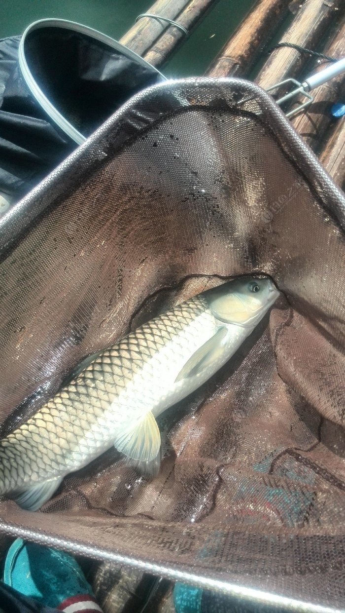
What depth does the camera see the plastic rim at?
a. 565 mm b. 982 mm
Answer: b. 982 mm
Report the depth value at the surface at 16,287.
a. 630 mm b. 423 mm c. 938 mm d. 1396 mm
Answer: c. 938 mm
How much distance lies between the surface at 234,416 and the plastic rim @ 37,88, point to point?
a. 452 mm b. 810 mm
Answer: b. 810 mm
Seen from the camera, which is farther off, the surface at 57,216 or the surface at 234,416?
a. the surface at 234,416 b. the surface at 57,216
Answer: a. the surface at 234,416
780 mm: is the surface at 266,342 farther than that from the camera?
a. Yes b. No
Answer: a. Yes
